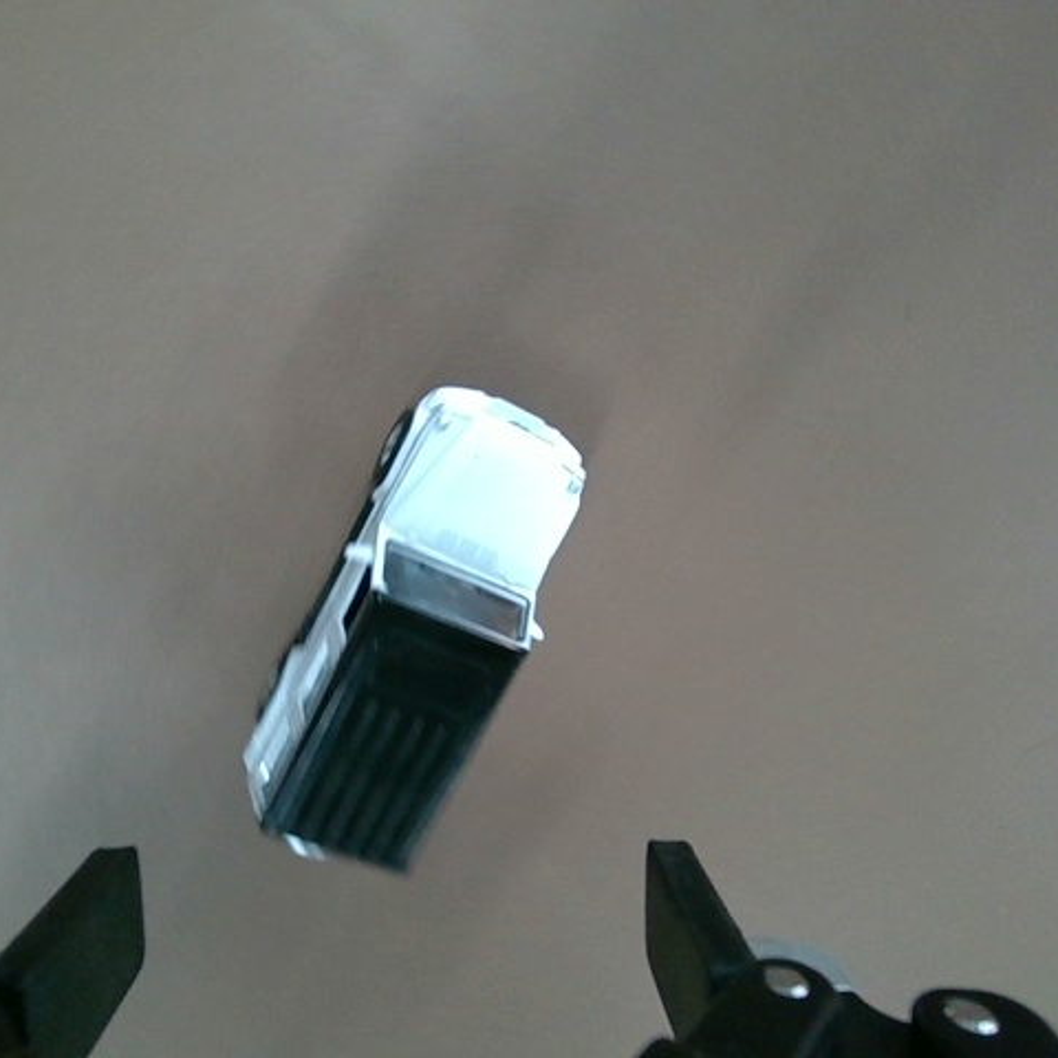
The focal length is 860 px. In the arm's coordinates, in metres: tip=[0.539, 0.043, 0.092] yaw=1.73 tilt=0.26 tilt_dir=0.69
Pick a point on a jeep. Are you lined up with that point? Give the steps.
Jeep: pixel (413, 640)
Where the gripper would land: (382, 723)
Gap right in the picture: about 0.009 m
Gap up in the picture: about 0.022 m
Picture right, in the arm's axes = (cos(yaw), sin(yaw)) = (cos(1.73), sin(1.73)) = (-0.159, 0.987)
Picture up, in the arm's axes = (-sin(yaw), cos(yaw)) = (-0.987, -0.159)
Move = gap right * picture right + gap up * picture up = 0.009 * (-0.159, 0.987) + 0.022 * (-0.987, -0.159) = (-0.023, 0.005) m
Target = tip + move = (0.539, 0.043) + (-0.023, 0.005) = (0.516, 0.048) m
Length of the move = sqrt((-0.023)^2 + 0.005^2) = 0.024 m
Lined up (within 0.02 m)? 0.024 >= 0.02, so no
